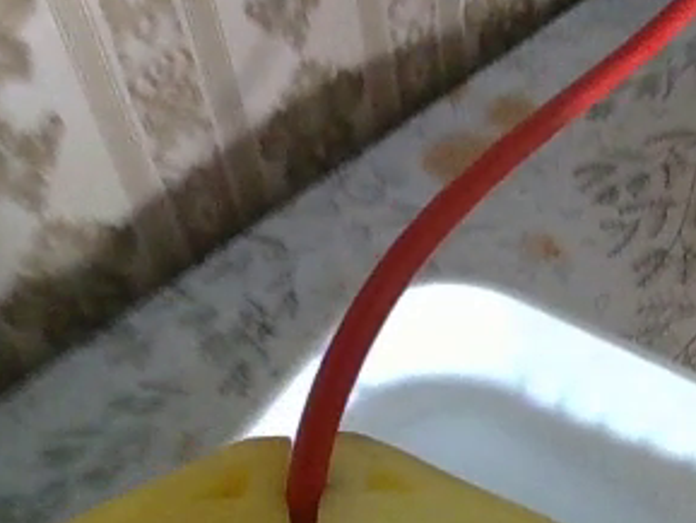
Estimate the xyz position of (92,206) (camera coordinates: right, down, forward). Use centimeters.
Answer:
(-11.1, -2.4, 40.2)

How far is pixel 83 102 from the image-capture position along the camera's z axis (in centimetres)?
36.9

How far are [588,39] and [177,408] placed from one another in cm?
30.0

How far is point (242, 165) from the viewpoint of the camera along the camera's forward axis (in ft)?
1.475

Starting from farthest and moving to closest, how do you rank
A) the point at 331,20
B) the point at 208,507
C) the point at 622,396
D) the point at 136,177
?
the point at 331,20, the point at 136,177, the point at 622,396, the point at 208,507

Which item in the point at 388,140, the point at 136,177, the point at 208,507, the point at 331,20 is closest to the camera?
the point at 208,507

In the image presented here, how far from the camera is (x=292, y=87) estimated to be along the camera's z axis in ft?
1.457

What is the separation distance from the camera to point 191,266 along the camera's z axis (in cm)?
46.5

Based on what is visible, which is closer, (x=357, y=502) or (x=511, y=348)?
(x=357, y=502)

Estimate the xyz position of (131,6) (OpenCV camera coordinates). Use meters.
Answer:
(-0.086, -0.101, 0.358)

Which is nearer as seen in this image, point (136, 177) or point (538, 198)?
point (136, 177)

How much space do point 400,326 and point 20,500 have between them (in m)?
0.167

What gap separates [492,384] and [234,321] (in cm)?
11.8

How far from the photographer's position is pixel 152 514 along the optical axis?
77 mm

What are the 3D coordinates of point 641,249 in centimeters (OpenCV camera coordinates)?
(12.8, -0.6, 42.1)

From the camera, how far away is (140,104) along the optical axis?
0.390 metres

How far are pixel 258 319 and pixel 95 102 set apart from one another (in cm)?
11.9

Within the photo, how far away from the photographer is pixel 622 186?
0.445m

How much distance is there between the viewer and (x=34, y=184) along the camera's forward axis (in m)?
0.376

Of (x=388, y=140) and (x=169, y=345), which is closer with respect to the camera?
(x=169, y=345)

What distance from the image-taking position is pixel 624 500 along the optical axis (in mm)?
349

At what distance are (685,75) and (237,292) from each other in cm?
25.7

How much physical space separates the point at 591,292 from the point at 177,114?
0.194m
